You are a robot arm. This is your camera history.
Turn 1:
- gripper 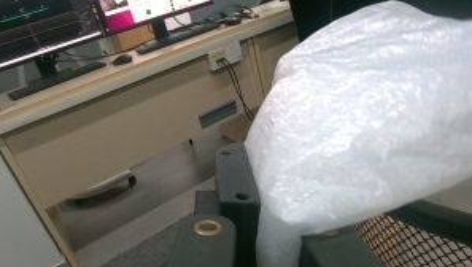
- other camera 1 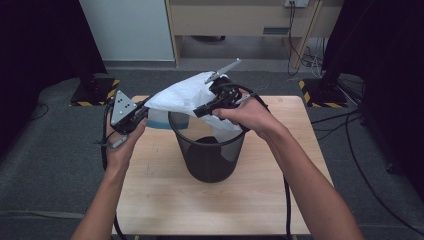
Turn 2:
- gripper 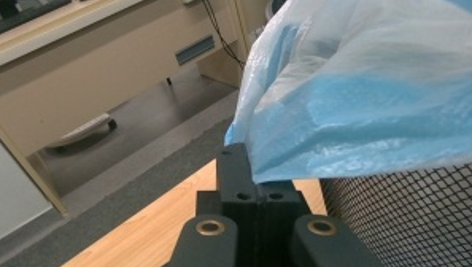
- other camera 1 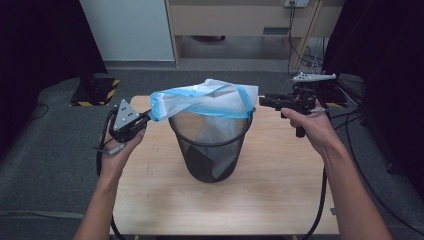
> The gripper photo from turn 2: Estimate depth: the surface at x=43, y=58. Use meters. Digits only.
1.24
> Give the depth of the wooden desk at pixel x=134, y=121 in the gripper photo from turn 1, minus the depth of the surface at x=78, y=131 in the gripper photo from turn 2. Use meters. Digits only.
-0.38
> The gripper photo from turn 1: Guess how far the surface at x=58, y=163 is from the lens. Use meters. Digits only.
1.32
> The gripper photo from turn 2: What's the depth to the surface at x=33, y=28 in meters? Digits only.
1.22
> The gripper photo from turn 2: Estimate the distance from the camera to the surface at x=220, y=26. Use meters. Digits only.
1.65
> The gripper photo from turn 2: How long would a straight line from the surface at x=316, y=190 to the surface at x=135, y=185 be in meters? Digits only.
1.20
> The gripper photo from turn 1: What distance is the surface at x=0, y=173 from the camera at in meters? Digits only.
1.18
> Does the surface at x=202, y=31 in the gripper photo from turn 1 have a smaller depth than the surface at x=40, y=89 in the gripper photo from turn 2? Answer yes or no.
no
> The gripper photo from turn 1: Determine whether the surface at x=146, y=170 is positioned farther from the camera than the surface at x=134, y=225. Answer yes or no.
yes
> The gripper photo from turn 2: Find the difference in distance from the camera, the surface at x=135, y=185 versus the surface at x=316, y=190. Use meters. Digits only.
1.06
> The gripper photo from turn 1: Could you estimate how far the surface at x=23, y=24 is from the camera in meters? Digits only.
1.46
